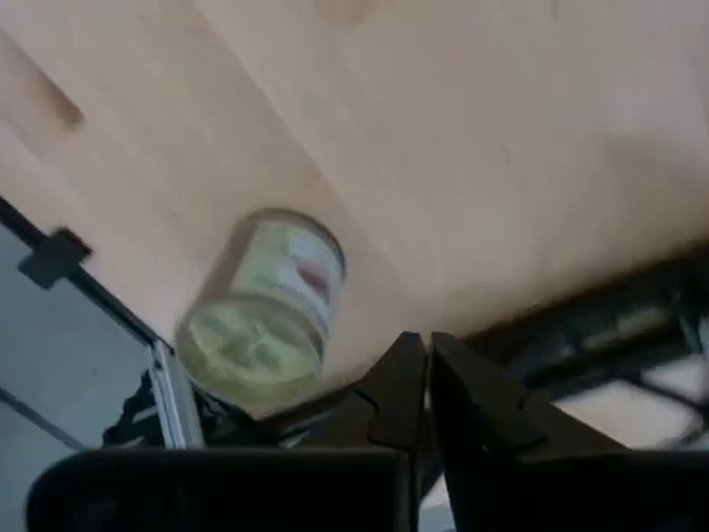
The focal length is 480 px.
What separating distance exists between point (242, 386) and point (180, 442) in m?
0.143

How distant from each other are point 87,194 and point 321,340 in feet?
0.591

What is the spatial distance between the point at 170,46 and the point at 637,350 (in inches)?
13.16

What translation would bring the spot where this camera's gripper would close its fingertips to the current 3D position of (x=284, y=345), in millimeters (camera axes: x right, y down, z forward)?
(-50, 20, 133)

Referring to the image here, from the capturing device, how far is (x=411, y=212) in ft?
0.954

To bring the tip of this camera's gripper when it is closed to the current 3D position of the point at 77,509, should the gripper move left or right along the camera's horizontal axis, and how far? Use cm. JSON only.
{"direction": "left", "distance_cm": 3.6}

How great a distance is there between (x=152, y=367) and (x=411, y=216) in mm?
237

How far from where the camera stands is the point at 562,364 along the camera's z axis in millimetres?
319

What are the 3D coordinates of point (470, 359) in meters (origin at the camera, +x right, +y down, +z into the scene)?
(0.021, 0.017, 0.087)

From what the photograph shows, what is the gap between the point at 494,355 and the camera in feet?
1.059

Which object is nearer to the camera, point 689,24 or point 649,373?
point 689,24

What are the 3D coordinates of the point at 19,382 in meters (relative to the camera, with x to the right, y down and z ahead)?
(-0.974, 0.338, 1.421)

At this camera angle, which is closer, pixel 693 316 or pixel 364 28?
pixel 364 28

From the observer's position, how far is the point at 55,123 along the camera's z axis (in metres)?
0.281

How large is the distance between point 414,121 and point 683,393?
0.277 meters

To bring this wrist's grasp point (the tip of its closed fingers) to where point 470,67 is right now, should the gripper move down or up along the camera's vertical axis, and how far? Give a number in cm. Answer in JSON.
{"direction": "up", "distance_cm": 12.0}

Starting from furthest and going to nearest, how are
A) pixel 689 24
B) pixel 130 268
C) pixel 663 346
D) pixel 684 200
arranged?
pixel 130 268
pixel 663 346
pixel 684 200
pixel 689 24

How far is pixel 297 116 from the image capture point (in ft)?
0.867

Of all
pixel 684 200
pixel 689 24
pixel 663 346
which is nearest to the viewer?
pixel 689 24

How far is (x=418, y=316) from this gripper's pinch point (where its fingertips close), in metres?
0.231

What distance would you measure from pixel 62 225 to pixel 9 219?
0.035m

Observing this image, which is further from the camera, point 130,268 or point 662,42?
point 130,268

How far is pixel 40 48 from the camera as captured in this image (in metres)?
0.257

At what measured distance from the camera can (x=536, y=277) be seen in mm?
308

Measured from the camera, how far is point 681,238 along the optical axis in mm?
281

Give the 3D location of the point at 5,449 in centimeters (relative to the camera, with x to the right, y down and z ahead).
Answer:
(-119.5, 63.0, 166.9)

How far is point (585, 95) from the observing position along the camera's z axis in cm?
24.2
